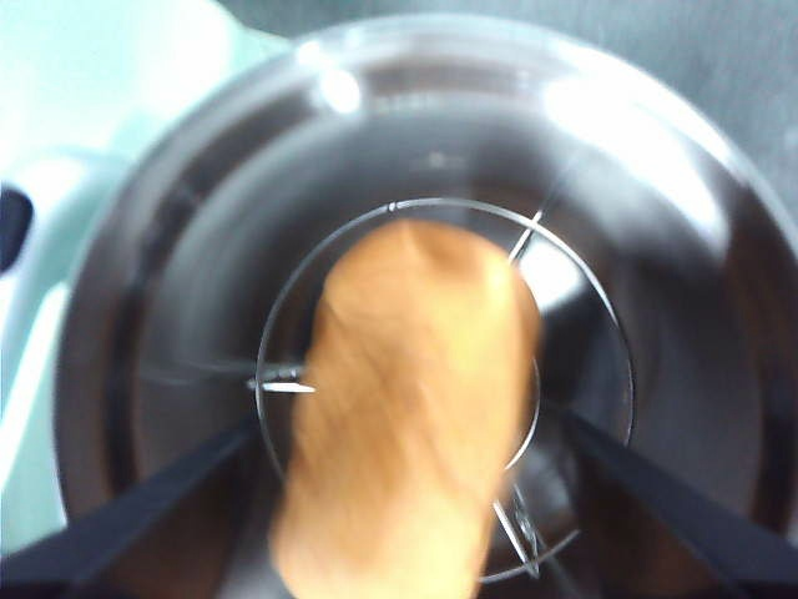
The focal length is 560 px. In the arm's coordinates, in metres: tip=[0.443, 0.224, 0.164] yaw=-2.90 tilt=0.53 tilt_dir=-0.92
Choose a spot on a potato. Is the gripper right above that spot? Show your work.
Potato: pixel (412, 411)
Spot straight below the gripper: (413, 432)
Offset right in the picture ~ 0.003 m
Offset up in the picture ~ 0.007 m
Picture right, in the arm's axes = (cos(yaw), sin(yaw)) = (cos(-2.90), sin(-2.90)) = (-0.971, -0.239)
Picture up, in the arm's axes = (-sin(yaw), cos(yaw)) = (0.239, -0.971)
Move = offset right * picture right + offset up * picture up = 0.003 * (-0.971, -0.239) + 0.007 * (0.239, -0.971) = (-0.001, -0.008) m
Target = tip + move = (0.443, 0.224) + (-0.001, -0.008) = (0.442, 0.216) m
Distance to move = sqrt((-0.001)**2 + (-0.008)**2) = 0.008 m
Lined up (within 0.02 m)? 0.008 < 0.02, so yes
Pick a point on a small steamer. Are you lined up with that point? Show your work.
Small steamer: pixel (112, 376)
Spot straight below the gripper: (413, 432)
Offset right in the picture ~ -0.063 m
Offset up in the picture ~ 0.012 m
Picture right, in the arm's axes = (cos(yaw), sin(yaw)) = (cos(-2.90), sin(-2.90)) = (-0.971, -0.239)
Picture up, in the arm's axes = (-sin(yaw), cos(yaw)) = (0.239, -0.971)
Move = offset right * picture right + offset up * picture up = -0.063 * (-0.971, -0.239) + 0.012 * (0.239, -0.971) = (0.064, 0.003) m
Target = tip + move = (0.443, 0.224) + (0.064, 0.003) = (0.507, 0.227) m
Distance to move = sqrt(0.064**2 + 0.003**2) = 0.064 m
Lined up (within 0.02 m)? 0.064 >= 0.02, so no
